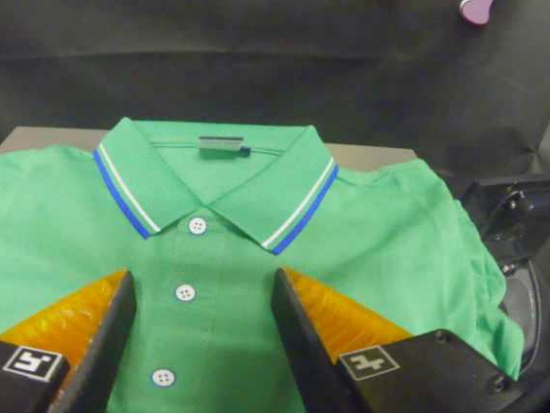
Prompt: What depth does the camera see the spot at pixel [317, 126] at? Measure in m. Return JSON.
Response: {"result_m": 0.631}

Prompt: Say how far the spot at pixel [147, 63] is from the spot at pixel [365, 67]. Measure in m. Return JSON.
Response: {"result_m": 0.402}

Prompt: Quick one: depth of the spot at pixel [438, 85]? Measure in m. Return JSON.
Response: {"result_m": 0.584}

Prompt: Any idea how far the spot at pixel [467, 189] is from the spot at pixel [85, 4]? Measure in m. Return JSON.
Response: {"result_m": 1.070}

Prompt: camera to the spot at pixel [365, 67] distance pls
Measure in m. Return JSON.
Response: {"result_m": 0.525}

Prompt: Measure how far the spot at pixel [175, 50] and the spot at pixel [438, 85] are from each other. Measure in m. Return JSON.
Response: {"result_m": 0.561}

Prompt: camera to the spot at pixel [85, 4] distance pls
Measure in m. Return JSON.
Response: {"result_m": 0.314}

